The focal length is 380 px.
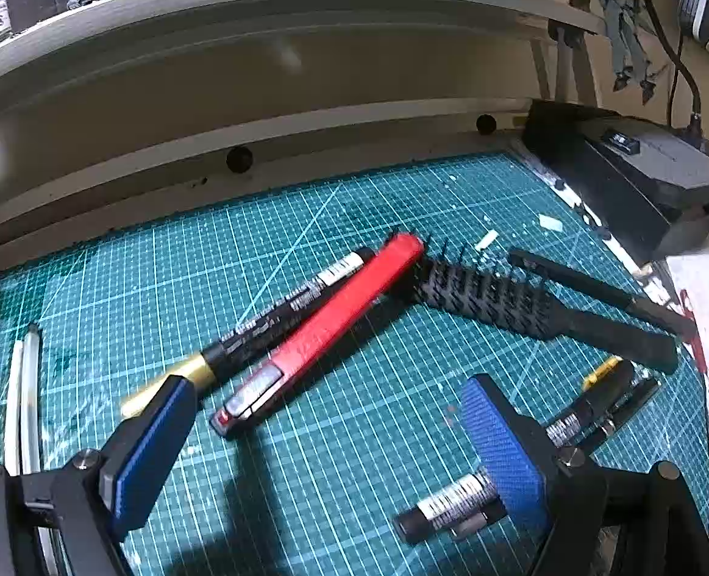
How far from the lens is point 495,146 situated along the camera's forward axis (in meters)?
0.304

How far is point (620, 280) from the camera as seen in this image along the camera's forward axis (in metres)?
0.212

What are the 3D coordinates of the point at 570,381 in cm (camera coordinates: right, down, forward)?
(11.1, 4.8, 16.6)

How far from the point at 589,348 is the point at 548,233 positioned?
0.091 m

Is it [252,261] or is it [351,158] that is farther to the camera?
[351,158]

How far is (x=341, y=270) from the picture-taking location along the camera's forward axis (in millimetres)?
185

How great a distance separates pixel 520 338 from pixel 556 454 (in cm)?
11.6

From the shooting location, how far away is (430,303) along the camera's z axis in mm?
189

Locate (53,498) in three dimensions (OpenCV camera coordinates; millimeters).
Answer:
(-60, 44, 49)

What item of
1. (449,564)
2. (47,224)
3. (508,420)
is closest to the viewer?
(508,420)

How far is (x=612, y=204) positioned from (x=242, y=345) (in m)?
0.276

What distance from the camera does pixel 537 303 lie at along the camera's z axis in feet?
0.599

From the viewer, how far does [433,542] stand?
11.9cm

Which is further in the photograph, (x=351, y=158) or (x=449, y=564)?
(x=351, y=158)

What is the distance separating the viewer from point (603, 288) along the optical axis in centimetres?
19.7

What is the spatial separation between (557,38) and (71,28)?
1.267 feet

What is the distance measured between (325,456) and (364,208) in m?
0.153

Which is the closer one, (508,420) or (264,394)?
(508,420)

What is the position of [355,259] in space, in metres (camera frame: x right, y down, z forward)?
(0.001, -0.014, 0.190)

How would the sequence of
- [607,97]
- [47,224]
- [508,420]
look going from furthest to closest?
1. [607,97]
2. [47,224]
3. [508,420]

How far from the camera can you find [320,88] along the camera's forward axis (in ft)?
0.854

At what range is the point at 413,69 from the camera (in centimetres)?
28.1

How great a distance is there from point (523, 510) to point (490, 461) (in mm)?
23
